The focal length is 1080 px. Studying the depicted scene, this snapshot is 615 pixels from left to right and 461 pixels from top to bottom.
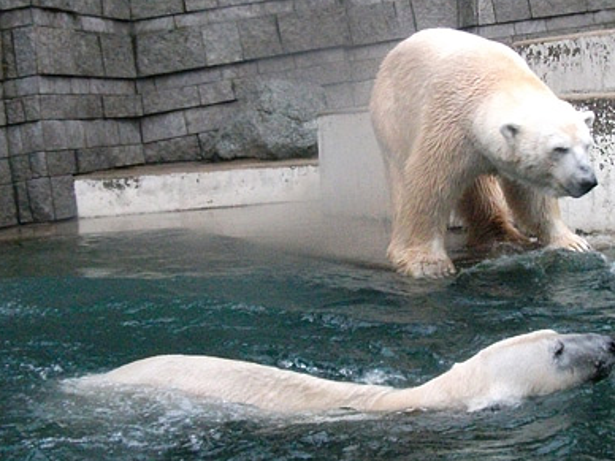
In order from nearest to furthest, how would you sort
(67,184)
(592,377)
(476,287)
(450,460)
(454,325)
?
1. (450,460)
2. (592,377)
3. (454,325)
4. (476,287)
5. (67,184)

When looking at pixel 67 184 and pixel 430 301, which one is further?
pixel 67 184

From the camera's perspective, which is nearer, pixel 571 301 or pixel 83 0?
pixel 571 301

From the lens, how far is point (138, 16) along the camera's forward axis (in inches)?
419

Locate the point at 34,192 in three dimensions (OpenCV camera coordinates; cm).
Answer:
(-222, -31, 911)

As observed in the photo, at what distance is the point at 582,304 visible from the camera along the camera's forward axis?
4.52 m

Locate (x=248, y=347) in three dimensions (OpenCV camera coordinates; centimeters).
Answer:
(-23, 45, 426)

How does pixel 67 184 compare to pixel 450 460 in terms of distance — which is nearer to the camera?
pixel 450 460

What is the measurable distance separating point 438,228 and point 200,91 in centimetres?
544

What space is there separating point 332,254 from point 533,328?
2460mm

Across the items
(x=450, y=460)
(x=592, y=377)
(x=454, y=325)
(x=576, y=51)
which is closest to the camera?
(x=450, y=460)

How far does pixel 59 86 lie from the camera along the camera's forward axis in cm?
943

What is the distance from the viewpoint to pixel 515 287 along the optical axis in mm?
5049

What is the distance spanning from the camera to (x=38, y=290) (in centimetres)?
558

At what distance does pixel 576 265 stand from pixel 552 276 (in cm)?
25

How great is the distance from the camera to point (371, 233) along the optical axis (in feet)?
23.6

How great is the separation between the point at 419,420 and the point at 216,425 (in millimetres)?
585

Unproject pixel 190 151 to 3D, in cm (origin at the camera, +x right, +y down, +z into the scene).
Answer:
(-112, -77, 1066)

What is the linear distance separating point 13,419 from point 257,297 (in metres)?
1.89

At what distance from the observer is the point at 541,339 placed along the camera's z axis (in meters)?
3.37

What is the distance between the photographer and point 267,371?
341 cm

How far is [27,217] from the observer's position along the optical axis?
29.9 ft

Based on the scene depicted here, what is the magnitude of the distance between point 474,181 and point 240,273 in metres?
1.37
